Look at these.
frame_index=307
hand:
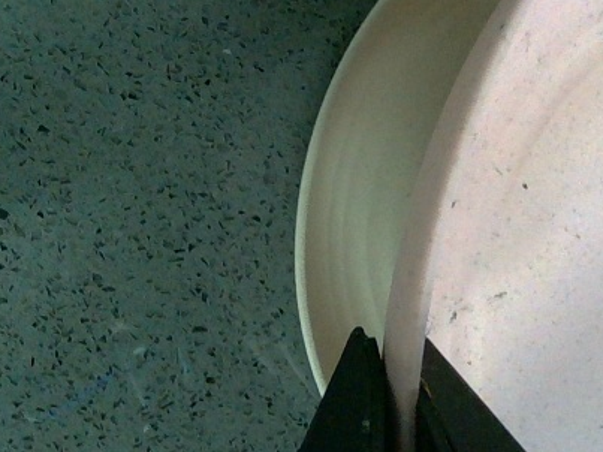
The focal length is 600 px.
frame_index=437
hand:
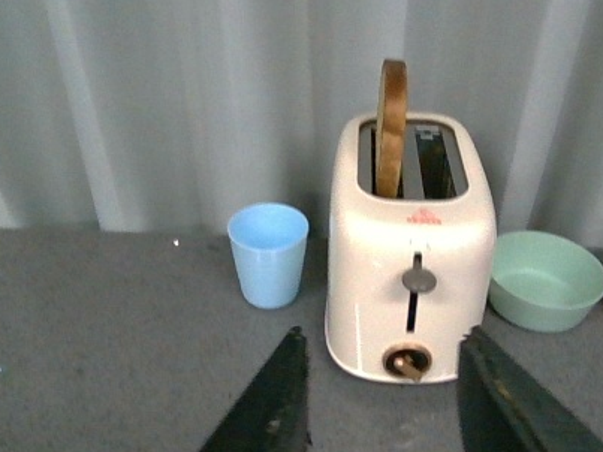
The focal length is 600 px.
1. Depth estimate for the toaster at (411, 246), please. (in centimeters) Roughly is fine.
About 43 cm.
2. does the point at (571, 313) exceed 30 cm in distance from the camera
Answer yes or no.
Yes.
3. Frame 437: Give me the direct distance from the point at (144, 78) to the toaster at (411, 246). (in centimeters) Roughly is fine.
About 36 cm.
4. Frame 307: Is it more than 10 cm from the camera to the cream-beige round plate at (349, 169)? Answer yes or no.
Yes.
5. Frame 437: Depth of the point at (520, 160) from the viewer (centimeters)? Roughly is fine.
About 62 cm.
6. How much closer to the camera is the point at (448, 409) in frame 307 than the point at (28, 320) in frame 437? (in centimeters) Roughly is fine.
52 cm.
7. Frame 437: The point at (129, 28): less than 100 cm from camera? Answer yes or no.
Yes.
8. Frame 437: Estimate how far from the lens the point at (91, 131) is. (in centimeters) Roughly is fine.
About 63 cm.
